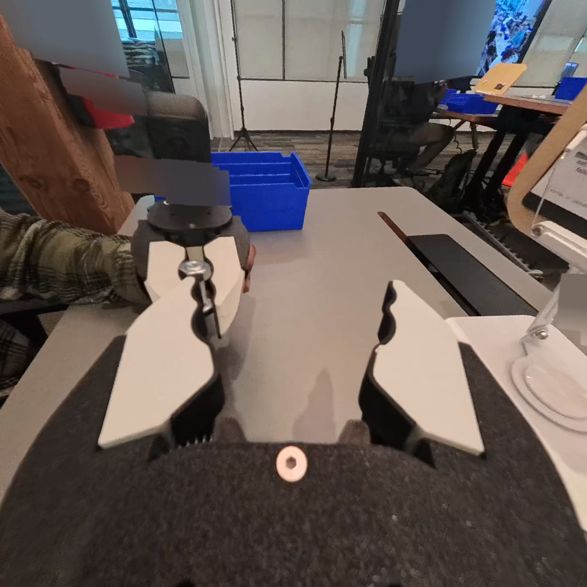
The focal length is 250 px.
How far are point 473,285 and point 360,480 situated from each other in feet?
1.56

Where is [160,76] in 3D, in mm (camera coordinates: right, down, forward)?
(-1575, -2566, 2913)

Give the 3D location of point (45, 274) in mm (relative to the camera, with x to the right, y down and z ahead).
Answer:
(-340, -26, 337)

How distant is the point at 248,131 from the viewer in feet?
14.71

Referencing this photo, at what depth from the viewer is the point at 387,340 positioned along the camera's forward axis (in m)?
0.09

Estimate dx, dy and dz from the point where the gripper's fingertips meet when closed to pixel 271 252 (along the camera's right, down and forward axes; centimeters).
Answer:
(-4.1, -6.9, 32.7)

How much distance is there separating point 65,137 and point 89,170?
76 mm

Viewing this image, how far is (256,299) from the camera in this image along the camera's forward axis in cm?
38.0

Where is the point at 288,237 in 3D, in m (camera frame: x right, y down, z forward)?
(-0.010, -0.117, 0.514)

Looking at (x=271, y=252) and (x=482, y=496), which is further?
(x=271, y=252)

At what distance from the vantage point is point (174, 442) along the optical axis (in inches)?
2.44

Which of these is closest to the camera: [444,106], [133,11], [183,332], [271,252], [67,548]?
[67,548]

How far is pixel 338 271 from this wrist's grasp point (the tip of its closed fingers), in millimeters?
304

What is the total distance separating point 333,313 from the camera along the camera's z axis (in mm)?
363

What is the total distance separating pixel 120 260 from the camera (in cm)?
30.0

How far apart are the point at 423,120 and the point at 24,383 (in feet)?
8.43

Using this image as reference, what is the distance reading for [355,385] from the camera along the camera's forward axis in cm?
28.4

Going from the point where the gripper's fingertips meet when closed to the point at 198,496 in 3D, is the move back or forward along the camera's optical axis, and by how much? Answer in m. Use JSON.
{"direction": "back", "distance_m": 0.099}

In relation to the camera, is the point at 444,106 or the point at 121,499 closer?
the point at 121,499

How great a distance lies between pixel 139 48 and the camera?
321.1cm

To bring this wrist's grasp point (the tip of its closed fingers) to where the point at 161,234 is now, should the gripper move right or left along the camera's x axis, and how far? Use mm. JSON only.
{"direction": "left", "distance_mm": 112}

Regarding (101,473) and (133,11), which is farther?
(133,11)

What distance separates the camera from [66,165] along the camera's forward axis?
58.1cm

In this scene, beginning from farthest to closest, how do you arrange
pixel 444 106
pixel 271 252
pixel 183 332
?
pixel 444 106, pixel 271 252, pixel 183 332

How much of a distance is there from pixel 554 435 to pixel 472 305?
0.18 meters

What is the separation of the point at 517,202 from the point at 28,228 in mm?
622

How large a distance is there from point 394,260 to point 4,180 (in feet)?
12.40
